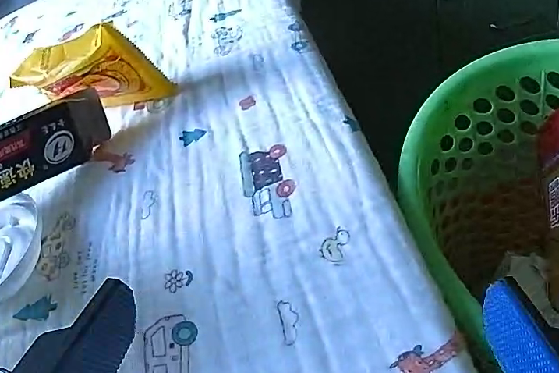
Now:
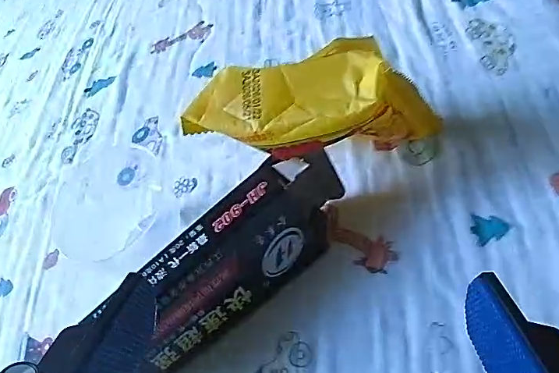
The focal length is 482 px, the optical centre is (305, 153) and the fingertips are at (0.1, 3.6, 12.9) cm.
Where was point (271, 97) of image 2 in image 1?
[55, 58]
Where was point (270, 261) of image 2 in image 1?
[49, 149]
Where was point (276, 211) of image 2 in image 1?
[58, 116]
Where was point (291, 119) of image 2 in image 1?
[62, 66]
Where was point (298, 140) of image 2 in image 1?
[64, 76]
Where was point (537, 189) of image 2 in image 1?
[229, 109]
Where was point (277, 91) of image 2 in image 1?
[58, 55]
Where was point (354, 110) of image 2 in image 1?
[91, 52]
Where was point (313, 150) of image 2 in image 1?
[79, 87]
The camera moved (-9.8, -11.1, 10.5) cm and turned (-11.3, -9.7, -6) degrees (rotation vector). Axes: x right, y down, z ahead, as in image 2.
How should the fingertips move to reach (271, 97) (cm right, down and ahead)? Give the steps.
In image 1: (55, 58)
Lens distortion: too large to triangulate
Estimated depth ≈ 19.3 cm
Right of the camera = (x - centre x) × depth / focal length = (271 - 305) × 19.3 / 482 = -1.4 cm
Down from the camera = (y - centre y) × depth / focal length = (97 - 153) × 19.3 / 482 = -2.2 cm
From the fingertips = (right, down, depth) - fingertips = (-1.4, -2.2, 19.3) - (0.1, 3.6, 12.9) = (-1.5, -5.8, 6.4) cm
Is that point where the fingertips would close? no
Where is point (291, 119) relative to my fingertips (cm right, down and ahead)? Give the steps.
In image 1: (62, 66)
Lens distortion: too large to triangulate
Estimated depth ≈ 18.9 cm
Right of the camera = (x - centre x) × depth / focal length = (291 - 305) × 18.9 / 482 = -0.5 cm
Down from the camera = (y - centre y) × depth / focal length = (119 - 153) × 18.9 / 482 = -1.3 cm
From the fingertips = (right, down, depth) - fingertips = (-0.5, -1.3, 18.9) - (0.1, 3.6, 12.9) = (-0.6, -4.9, 6.0) cm
Is that point where the fingertips would close? no
